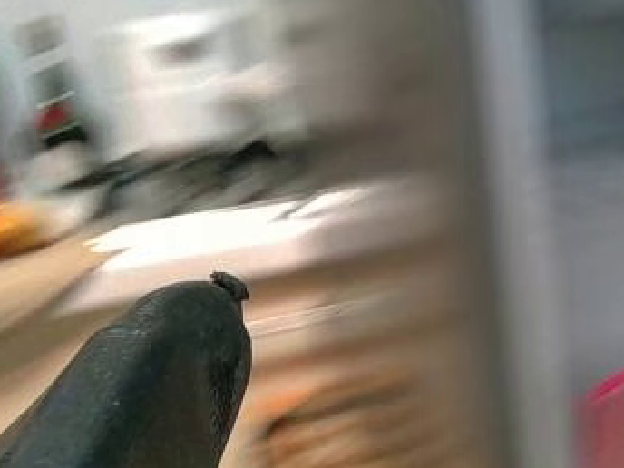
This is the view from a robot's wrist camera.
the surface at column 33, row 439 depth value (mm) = 67
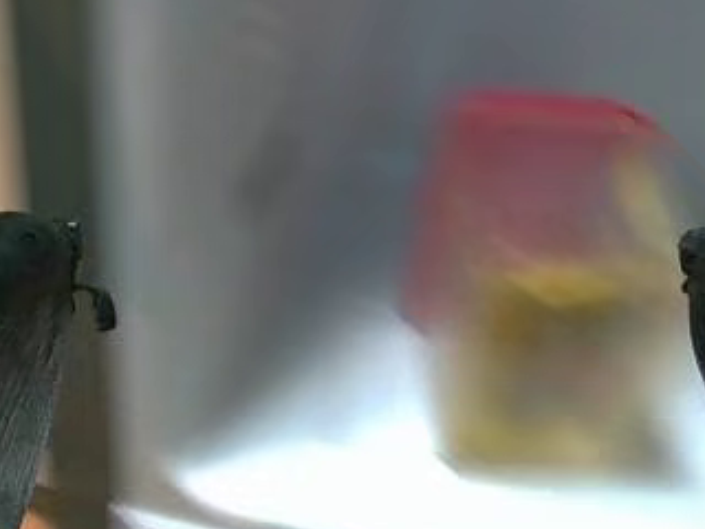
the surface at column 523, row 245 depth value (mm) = 251
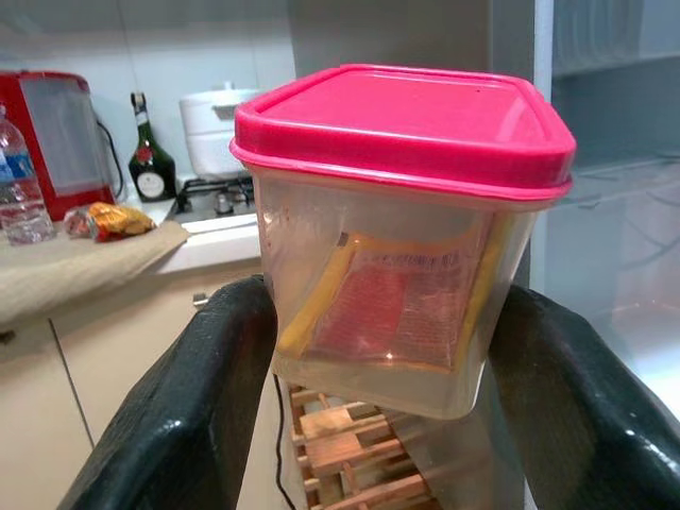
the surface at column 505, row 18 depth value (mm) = 180
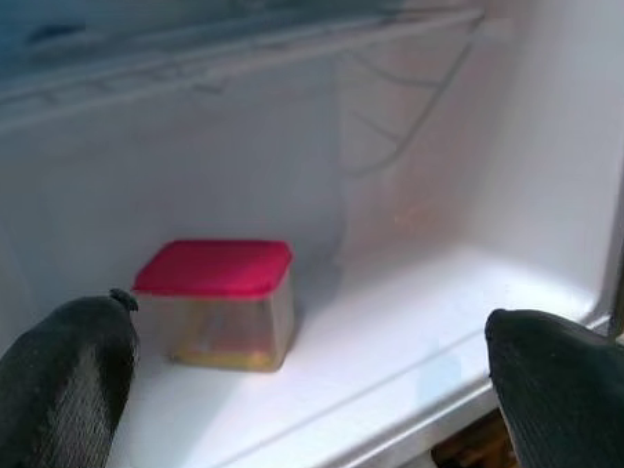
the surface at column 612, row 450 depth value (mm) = 67
